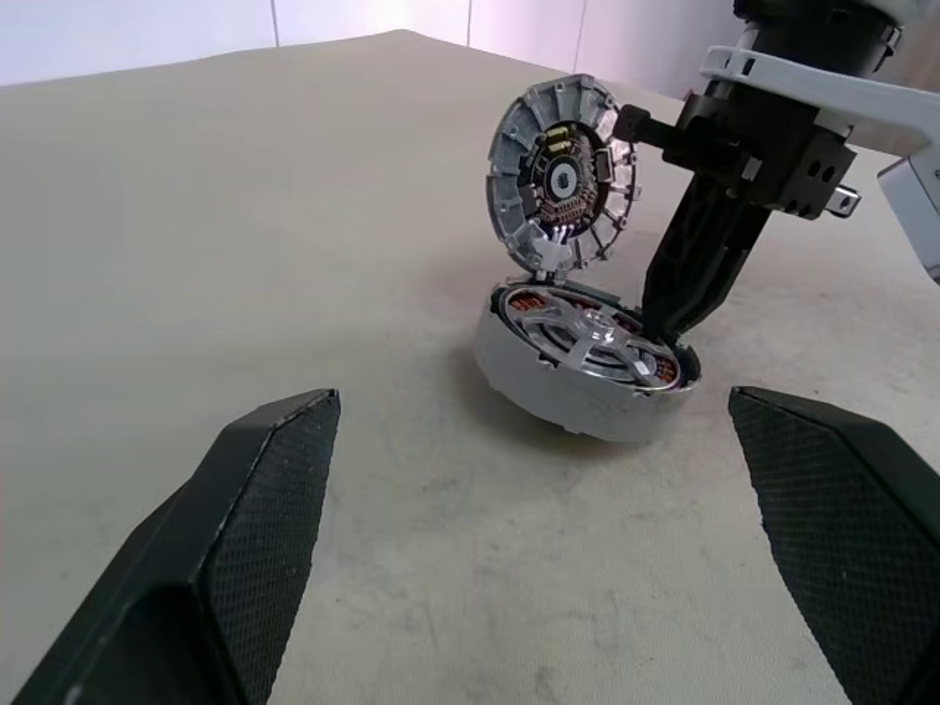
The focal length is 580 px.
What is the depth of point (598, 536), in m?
0.203
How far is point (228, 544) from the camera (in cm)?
6.1
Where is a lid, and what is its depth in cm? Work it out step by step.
Pixel: (563, 191)
Edge pixels: (528, 89), (590, 261)
Size in pixels = √((590 - 528)² + (261 - 89)²) = 183 px
True size ≈ 8.2 cm
Depth = focal length × true size / size in pixels = 580 × 8.2 / 183 = 26.0 cm
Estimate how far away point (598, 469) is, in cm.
22.4
